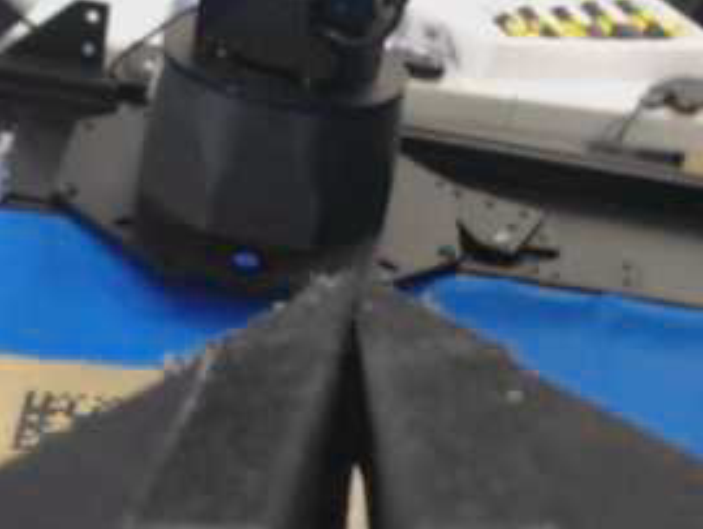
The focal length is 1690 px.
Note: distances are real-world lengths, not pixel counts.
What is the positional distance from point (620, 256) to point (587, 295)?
0.061 m

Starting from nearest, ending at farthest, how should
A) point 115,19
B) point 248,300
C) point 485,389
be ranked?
point 485,389
point 248,300
point 115,19

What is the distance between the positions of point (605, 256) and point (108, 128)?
273 mm

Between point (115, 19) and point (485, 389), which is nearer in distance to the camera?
point (485, 389)

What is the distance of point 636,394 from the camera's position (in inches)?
30.64

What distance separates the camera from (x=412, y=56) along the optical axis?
4.000ft

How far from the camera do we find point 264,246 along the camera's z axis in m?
0.792

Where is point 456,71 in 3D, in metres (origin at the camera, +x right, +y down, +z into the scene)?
(0.077, -0.140, 1.232)

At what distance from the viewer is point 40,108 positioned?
0.938 metres

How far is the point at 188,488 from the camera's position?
3.36 inches

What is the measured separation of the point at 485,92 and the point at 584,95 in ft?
0.252

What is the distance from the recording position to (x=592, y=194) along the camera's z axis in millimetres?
975

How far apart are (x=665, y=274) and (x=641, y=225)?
61mm

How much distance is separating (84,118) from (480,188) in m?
0.229

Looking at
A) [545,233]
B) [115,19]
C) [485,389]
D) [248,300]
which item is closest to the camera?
[485,389]

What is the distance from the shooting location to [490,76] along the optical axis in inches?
48.43

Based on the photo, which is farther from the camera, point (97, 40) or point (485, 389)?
point (97, 40)

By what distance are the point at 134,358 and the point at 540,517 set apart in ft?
2.137

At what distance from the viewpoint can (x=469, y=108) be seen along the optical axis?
1.204 metres

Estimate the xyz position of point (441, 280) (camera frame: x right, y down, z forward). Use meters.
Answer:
(0.044, 0.008, 0.836)

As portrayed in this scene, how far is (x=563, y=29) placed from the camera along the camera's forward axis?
1.268 m

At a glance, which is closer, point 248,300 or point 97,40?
point 248,300

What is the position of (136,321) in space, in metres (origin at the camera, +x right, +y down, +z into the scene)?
(-0.095, 0.025, 0.748)
